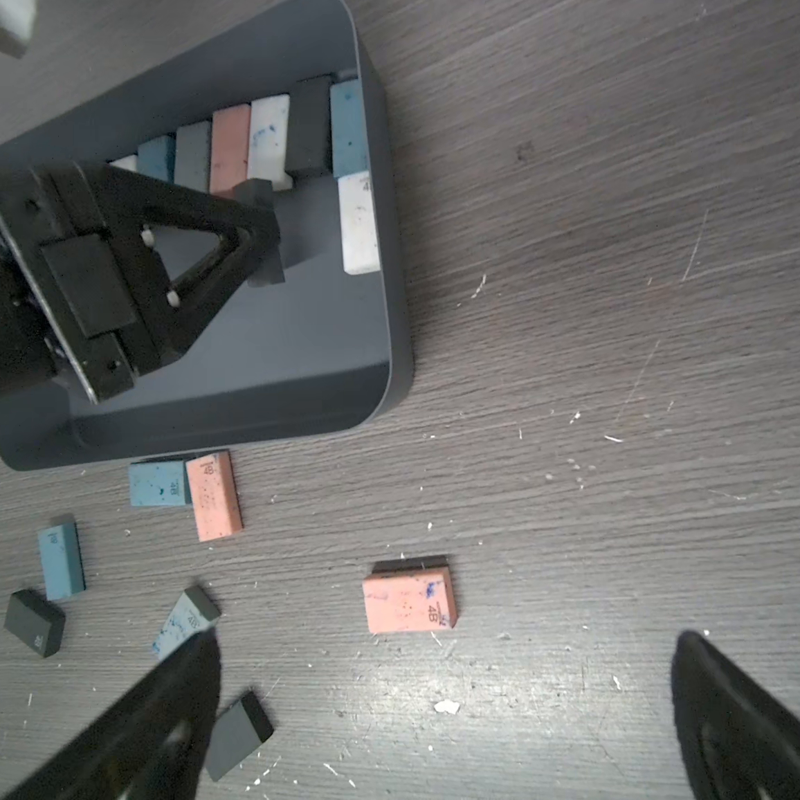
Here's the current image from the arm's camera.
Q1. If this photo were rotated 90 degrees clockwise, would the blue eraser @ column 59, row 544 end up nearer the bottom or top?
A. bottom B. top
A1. B

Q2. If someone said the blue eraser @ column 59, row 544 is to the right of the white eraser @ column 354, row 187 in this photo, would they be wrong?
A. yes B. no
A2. A

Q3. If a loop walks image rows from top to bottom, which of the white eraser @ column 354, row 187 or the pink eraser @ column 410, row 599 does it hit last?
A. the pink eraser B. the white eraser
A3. A

